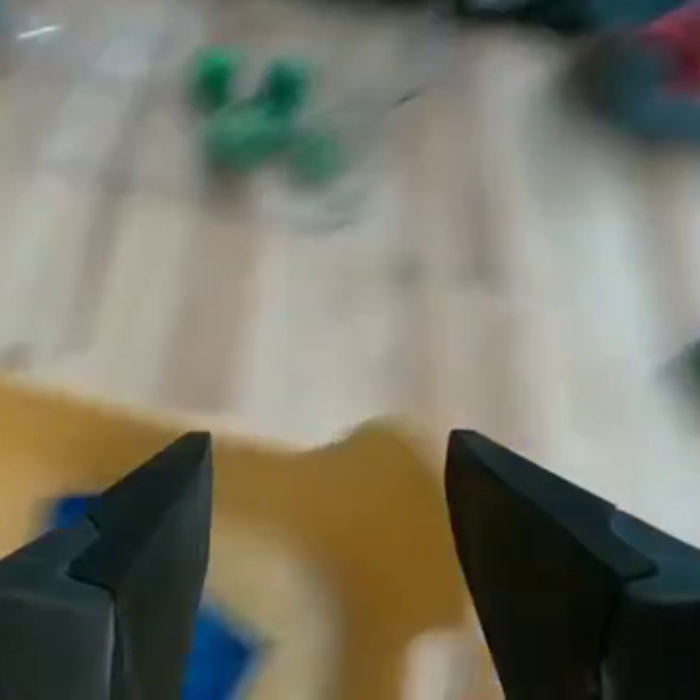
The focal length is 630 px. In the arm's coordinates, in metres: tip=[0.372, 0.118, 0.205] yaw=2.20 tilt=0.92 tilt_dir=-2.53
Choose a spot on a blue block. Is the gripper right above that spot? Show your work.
Blue block: at (224, 648)
Going straight down, the gripper lands at: (275, 637)
Error right in the image ≈ -0.023 m
Error up in the image ≈ -0.007 m
Image right, in the arm's axes = (cos(yaw), sin(yaw)) = (cos(2.20), sin(2.20)) = (-0.589, 0.808)
Image up, in the arm's axes = (-sin(yaw), cos(yaw)) = (-0.808, -0.589)
Move = error right · image right + error up · image up = -0.023 · (-0.589, 0.808) + (-0.007) · (-0.808, -0.589) = (0.019, -0.014) m
Target = tip + move = (0.372, 0.118) + (0.019, -0.014) = (0.391, 0.104) m
Length of the move = √(0.019² + (-0.014)²) = 0.024 m
Lined up (within 0.02 m)? 0.024 ≥ 0.02, so no
